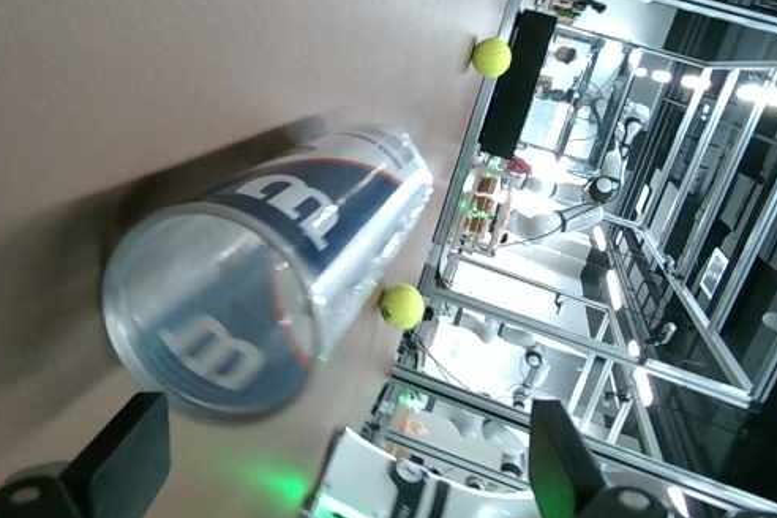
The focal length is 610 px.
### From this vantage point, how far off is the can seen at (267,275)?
24.0 cm.

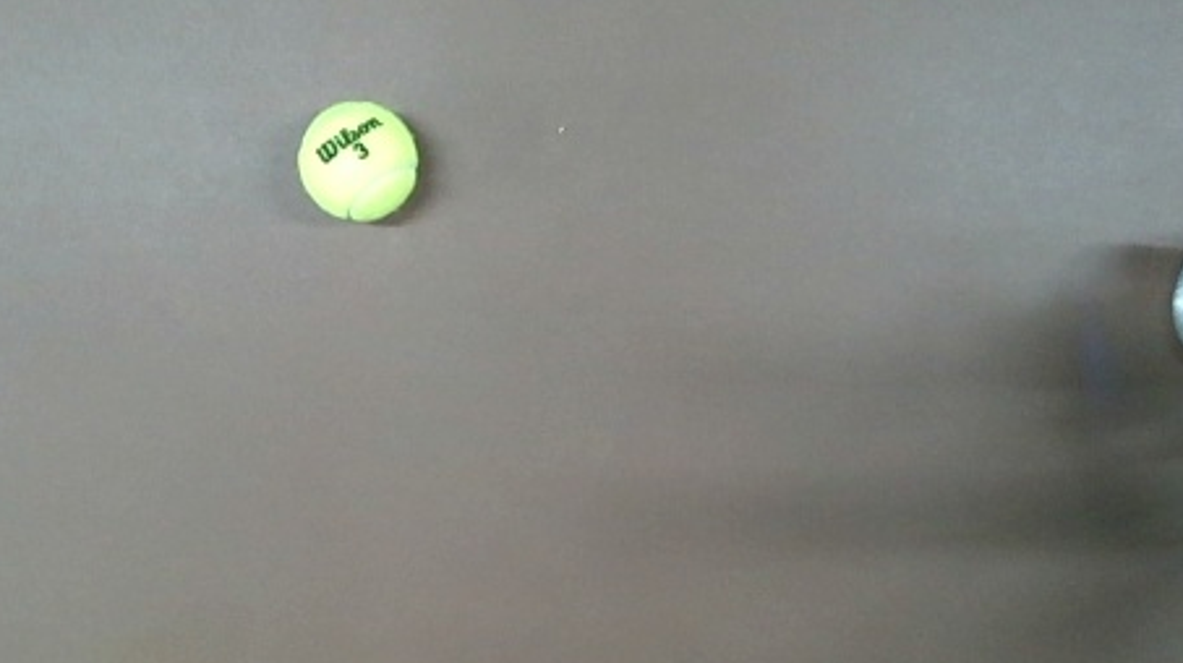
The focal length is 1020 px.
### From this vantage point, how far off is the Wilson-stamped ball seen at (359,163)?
57.0 cm.

